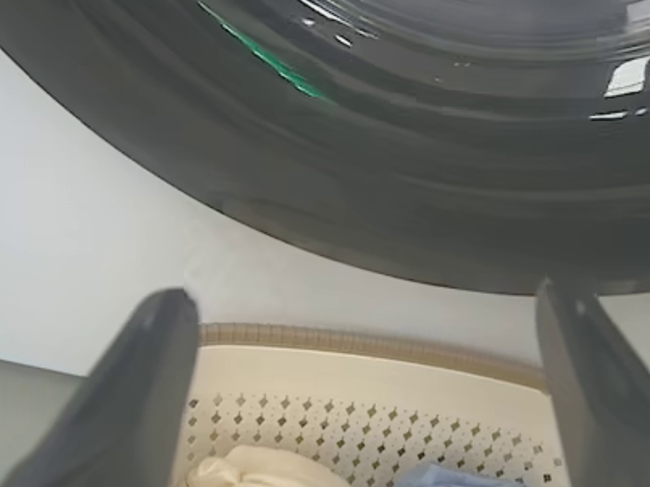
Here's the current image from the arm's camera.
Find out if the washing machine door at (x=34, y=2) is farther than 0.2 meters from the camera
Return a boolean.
True
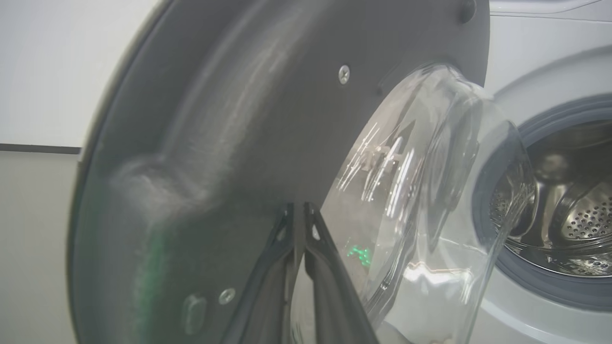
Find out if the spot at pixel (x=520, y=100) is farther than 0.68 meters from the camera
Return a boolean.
False
